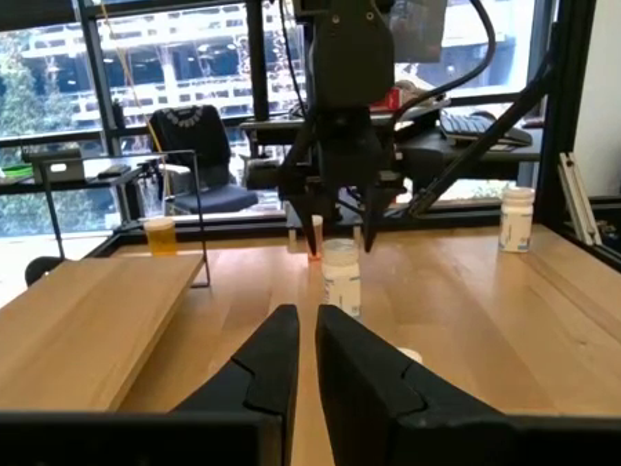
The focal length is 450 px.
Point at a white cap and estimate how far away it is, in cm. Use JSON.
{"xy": [160, 224], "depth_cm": 68.8}
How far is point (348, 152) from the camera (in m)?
0.357
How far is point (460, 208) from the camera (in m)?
0.777
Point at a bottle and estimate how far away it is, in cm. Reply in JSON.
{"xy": [516, 218], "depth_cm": 60.6}
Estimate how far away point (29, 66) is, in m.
3.272
